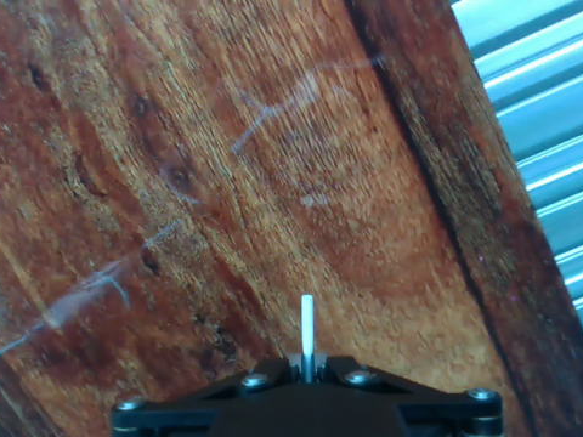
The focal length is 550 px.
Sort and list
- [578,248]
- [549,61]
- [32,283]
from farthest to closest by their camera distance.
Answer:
1. [32,283]
2. [578,248]
3. [549,61]

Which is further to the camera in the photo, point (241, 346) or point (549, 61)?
point (241, 346)

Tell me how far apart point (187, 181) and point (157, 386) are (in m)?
0.17

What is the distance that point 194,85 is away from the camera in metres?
0.38

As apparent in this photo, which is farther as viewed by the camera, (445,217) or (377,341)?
(377,341)

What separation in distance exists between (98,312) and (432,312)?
255mm

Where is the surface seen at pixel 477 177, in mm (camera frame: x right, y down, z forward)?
(134, -29, 387)

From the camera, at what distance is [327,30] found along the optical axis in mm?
368

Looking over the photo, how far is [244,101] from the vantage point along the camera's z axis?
1.254 feet

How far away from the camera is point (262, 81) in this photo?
0.38m

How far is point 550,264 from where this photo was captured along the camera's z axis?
401mm

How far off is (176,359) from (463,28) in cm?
32.2

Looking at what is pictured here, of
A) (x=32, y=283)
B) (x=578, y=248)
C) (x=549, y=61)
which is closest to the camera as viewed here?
(x=549, y=61)

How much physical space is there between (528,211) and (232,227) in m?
0.22

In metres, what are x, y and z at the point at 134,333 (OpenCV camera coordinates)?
(-0.121, 0.088, 0.431)

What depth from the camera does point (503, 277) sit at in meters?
0.41

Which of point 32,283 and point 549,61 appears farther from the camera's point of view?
point 32,283

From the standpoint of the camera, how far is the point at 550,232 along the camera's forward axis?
39.5 cm

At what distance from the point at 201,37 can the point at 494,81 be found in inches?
7.97

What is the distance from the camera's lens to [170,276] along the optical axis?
417mm

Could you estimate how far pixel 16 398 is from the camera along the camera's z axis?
45.1 cm

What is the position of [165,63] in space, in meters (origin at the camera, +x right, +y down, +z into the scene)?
(-0.086, -0.106, 0.379)

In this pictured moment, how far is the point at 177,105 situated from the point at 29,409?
274 mm
